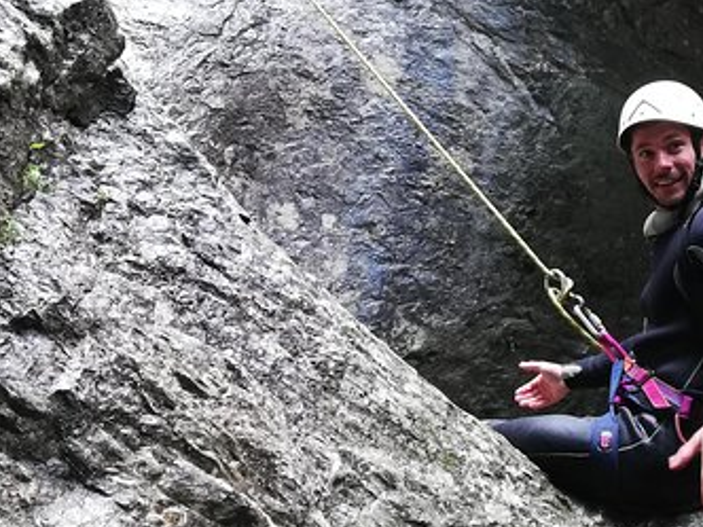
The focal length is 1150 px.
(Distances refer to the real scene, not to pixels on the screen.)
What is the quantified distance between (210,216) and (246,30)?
2972 mm

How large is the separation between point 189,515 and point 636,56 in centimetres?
433

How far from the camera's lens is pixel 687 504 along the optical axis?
3.60m

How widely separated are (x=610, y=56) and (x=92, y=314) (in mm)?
4188

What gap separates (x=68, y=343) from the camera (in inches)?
121

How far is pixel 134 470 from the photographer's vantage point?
2944 millimetres

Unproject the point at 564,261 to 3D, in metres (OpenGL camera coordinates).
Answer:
(1.21, 0.01, -6.46)

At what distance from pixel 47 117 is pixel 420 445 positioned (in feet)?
4.89

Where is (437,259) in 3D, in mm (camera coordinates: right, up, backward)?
(459, 22, -6121)

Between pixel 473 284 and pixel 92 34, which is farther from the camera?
pixel 473 284

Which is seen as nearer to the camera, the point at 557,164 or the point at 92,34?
the point at 92,34

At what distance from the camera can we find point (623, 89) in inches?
257

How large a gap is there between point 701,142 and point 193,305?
5.63ft

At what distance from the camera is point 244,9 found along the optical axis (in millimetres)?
6517

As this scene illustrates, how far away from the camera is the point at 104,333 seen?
3.17m

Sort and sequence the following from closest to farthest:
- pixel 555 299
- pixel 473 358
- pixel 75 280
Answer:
pixel 75 280
pixel 555 299
pixel 473 358

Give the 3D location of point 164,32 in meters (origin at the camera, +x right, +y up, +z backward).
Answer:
(-1.00, 1.25, -6.46)

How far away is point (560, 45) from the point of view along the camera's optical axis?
21.9 feet

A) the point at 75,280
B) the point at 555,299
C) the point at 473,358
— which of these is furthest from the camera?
the point at 473,358

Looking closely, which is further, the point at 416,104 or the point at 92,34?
the point at 416,104

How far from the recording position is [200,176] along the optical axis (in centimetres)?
378

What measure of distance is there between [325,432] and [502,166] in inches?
130

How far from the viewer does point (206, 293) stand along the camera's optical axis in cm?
350
